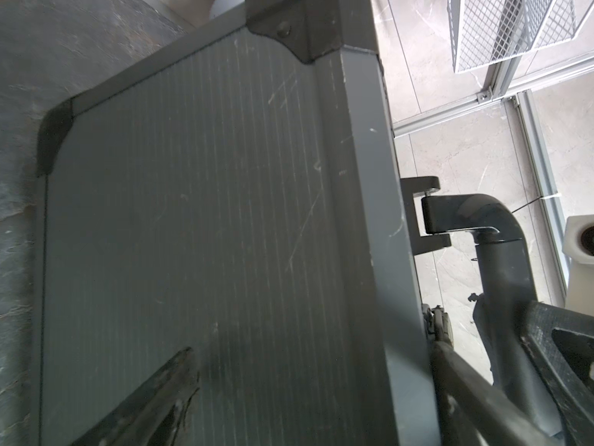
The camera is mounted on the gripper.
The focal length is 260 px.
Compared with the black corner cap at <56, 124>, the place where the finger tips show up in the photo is lower.
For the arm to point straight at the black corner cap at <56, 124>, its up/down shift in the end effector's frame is 0.066 m up.
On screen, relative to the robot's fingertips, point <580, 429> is lower.
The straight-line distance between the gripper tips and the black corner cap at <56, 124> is 0.195 m.
